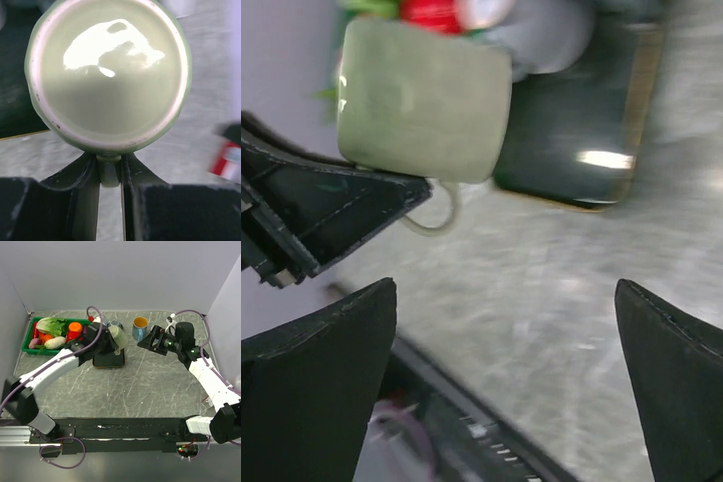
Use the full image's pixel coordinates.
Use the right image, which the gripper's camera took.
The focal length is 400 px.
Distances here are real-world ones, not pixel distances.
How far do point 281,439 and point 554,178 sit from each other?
368 millimetres

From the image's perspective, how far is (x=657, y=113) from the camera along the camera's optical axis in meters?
0.33

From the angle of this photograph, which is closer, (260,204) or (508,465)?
(260,204)

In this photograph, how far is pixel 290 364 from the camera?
85 millimetres

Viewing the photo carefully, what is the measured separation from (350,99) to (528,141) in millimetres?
275

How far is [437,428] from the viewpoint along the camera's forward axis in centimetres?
57.1

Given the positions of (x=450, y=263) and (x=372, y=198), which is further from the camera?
(x=450, y=263)

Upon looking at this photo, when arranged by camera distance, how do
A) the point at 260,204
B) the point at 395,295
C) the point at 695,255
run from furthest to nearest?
1. the point at 695,255
2. the point at 260,204
3. the point at 395,295

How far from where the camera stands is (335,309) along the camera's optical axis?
0.372 feet

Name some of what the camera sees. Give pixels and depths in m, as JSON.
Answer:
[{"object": "mug", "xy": [421, 100], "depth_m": 0.200}]

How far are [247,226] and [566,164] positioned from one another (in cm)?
28.7

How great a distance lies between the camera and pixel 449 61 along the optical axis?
0.653 feet

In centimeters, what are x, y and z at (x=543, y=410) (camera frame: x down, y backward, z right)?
(18.6, -43.0, 6.8)

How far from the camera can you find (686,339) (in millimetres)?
84

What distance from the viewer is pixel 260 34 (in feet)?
2.22

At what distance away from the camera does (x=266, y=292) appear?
801mm

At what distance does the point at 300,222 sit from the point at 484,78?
132 mm

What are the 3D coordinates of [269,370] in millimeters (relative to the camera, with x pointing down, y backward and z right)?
(25, -78, -40)
